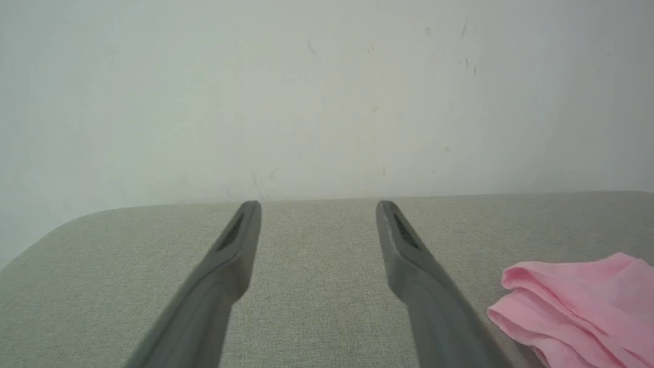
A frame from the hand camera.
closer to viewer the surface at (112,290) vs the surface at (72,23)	The surface at (112,290)
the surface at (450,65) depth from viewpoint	53 cm
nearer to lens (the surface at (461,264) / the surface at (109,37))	The surface at (461,264)
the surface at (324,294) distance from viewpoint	29 cm
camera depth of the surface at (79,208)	62 cm
